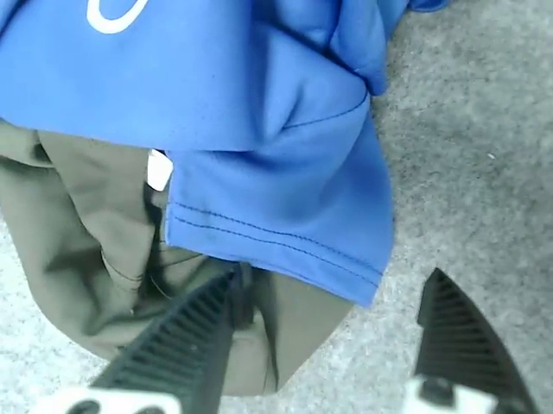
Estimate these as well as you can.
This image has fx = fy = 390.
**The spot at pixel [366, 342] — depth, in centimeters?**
Approximately 19.5 centimeters.

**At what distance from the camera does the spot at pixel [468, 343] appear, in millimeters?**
Approximately 91 millimeters.

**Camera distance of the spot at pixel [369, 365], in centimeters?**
Approximately 19.7 centimeters.

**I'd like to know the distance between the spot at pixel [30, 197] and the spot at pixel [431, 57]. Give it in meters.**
Approximately 0.172 meters.

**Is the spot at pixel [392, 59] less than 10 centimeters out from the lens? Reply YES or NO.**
NO.

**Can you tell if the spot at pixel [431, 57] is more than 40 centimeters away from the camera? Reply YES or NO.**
NO.

